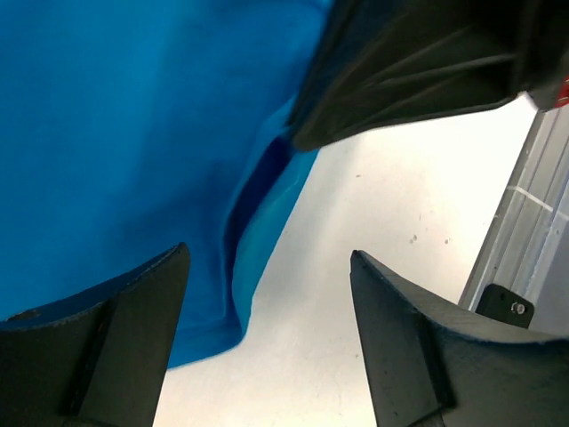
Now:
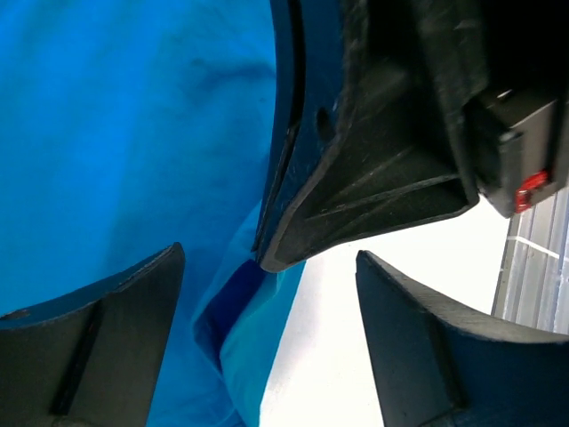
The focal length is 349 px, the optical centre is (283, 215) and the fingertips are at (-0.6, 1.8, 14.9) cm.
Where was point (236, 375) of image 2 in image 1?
[240, 271]
